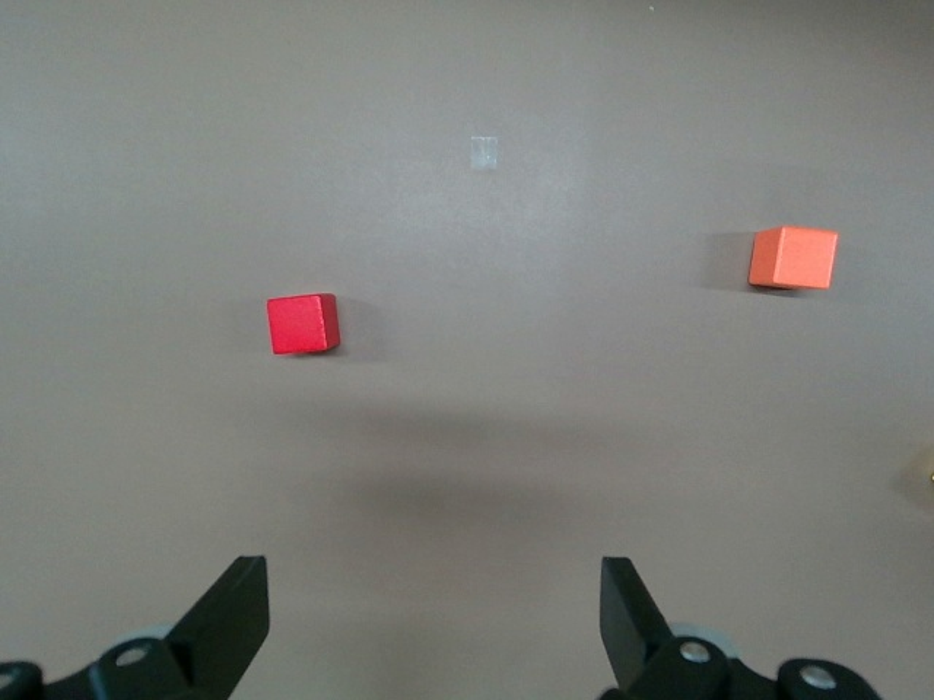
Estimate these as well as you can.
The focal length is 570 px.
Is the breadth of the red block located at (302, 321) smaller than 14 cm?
Yes
